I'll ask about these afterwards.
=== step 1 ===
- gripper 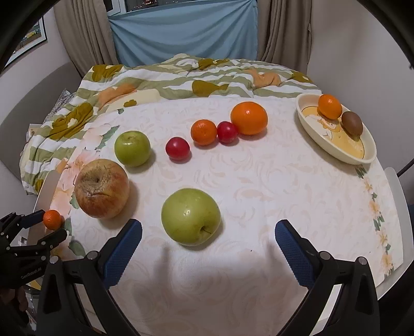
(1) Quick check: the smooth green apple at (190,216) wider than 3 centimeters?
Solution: Yes
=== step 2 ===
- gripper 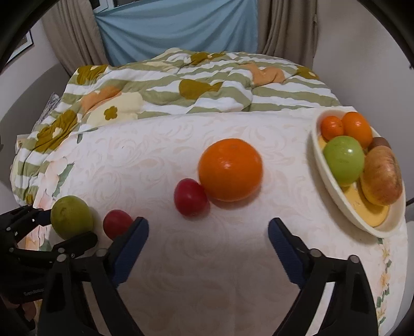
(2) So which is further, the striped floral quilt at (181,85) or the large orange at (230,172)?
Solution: The striped floral quilt
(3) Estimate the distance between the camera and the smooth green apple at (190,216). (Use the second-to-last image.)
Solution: 12.7 centimeters
